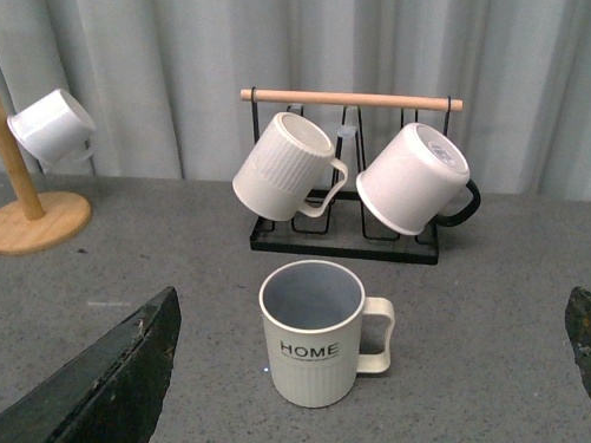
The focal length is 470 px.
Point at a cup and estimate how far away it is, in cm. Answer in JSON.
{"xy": [315, 303], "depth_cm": 42.7}
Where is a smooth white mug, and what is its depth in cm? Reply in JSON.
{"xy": [420, 170], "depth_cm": 46.2}
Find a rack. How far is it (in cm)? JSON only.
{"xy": [346, 232], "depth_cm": 59.8}
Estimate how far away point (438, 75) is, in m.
0.62
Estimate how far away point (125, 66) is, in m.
0.62
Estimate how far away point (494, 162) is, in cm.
69.0
